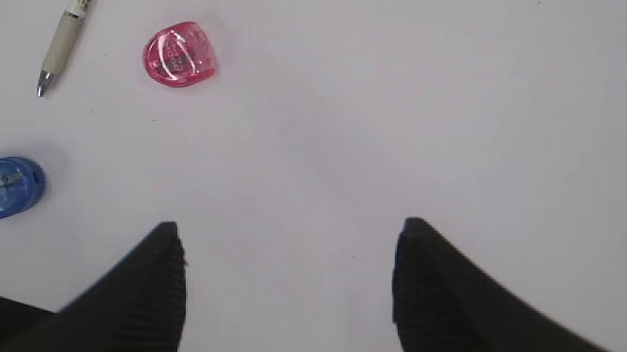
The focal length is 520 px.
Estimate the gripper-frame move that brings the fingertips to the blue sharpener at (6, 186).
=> Left by 0.165 metres / down by 0.089 metres / forward by 0.176 metres.
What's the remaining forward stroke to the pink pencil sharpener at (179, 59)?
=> 0.208 metres.
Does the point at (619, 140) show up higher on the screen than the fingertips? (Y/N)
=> Y.
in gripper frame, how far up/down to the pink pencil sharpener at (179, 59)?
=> Down by 0.021 metres.
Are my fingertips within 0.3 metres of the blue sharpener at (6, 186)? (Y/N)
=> Y.
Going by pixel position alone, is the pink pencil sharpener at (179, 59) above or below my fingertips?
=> Above.
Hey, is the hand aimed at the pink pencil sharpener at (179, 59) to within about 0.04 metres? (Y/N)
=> N.
